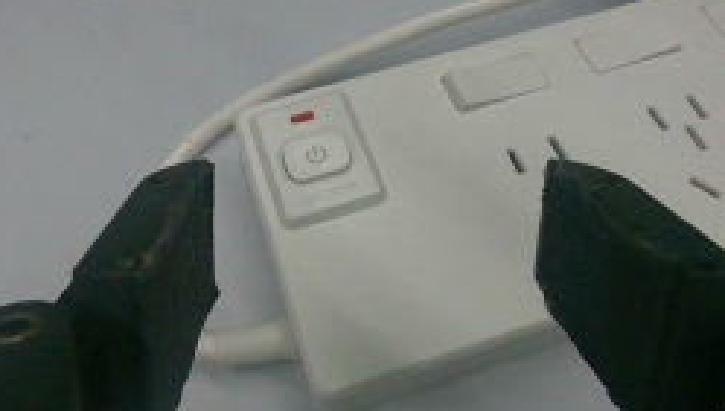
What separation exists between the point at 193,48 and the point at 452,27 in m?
0.095

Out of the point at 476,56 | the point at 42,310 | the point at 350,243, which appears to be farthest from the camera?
the point at 476,56

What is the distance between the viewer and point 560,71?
0.621 ft

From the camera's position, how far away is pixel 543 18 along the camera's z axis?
0.765 ft

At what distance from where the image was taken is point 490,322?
154 millimetres

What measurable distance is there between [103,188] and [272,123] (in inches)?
2.47

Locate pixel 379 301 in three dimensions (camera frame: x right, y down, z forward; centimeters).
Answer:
(0.4, 2.3, 15.6)

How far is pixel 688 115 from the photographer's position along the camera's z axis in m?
0.183

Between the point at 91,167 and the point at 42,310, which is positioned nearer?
the point at 42,310

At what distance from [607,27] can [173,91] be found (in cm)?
14.3

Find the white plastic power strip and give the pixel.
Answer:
(607, 155)

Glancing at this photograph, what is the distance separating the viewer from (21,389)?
0.190 feet

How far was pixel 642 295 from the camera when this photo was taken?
0.078 m

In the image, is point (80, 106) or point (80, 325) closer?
point (80, 325)

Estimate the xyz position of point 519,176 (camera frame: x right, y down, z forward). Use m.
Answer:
(0.042, -0.008, 0.173)

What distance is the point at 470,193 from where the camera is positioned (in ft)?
0.558

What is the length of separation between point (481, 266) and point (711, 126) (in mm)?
80

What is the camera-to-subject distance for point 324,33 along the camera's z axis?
0.228m
